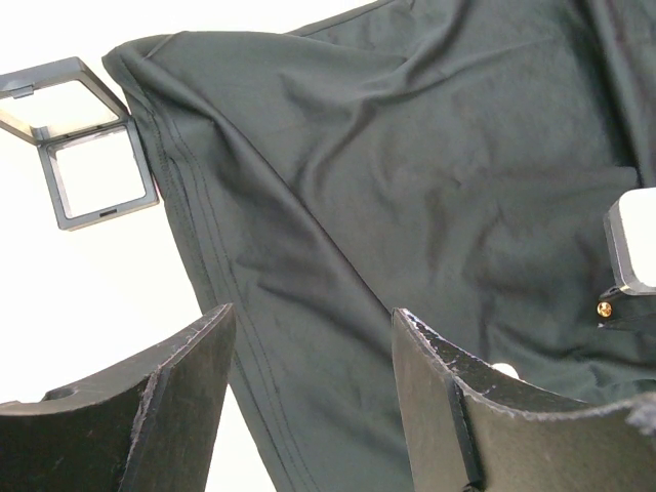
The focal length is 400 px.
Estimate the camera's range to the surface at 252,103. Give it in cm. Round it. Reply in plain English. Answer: The surface at 252,103 lies at roughly 31 cm from the camera.
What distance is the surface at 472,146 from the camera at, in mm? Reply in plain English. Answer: From the lens, the surface at 472,146 is about 315 mm away.
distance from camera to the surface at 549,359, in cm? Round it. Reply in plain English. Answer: From the lens, the surface at 549,359 is about 30 cm away.
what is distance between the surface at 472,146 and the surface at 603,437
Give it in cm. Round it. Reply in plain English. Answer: A string stretched from the surface at 472,146 to the surface at 603,437 would measure 30 cm.
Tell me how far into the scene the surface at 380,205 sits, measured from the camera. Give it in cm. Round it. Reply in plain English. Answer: The estimated depth of the surface at 380,205 from the camera is 30 cm.
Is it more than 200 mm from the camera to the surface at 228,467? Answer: yes
